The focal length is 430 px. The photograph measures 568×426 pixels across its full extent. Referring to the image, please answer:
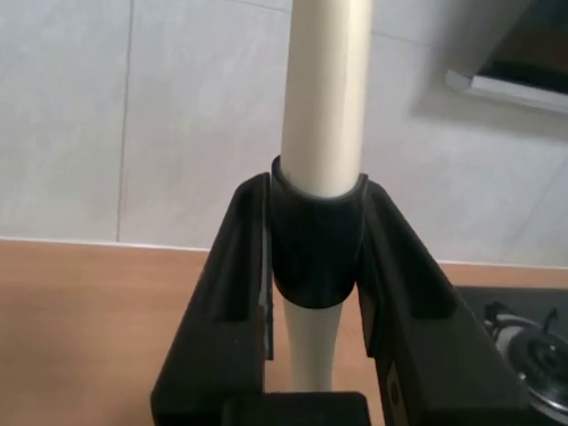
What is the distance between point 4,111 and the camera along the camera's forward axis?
55.5 cm

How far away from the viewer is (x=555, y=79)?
0.535m

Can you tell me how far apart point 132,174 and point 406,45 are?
1.479ft

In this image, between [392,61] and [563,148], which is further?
[563,148]

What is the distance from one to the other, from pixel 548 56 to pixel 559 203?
477 mm

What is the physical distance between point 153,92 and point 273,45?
0.578ft

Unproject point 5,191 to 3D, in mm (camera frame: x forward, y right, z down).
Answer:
(625, -415, -31)

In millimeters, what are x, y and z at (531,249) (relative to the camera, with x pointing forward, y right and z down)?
(944, 547, 81)

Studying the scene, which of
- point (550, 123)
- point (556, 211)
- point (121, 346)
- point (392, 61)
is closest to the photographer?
point (121, 346)

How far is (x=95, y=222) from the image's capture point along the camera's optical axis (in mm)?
692

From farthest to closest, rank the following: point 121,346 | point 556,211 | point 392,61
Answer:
point 556,211, point 392,61, point 121,346

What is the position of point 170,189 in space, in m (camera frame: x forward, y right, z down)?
(0.684, -0.182, -0.038)

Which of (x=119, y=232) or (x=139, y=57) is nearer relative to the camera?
(x=139, y=57)

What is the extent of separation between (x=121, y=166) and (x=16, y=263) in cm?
19.9

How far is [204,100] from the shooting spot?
605 millimetres

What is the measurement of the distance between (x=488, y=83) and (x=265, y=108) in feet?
0.980

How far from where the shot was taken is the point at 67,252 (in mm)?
638

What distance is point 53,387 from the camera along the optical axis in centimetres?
46.2

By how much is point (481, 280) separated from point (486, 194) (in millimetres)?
171

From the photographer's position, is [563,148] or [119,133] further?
[563,148]

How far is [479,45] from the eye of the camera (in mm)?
625

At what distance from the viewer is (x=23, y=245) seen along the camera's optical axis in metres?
0.624

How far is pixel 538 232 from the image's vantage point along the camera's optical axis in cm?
90.5
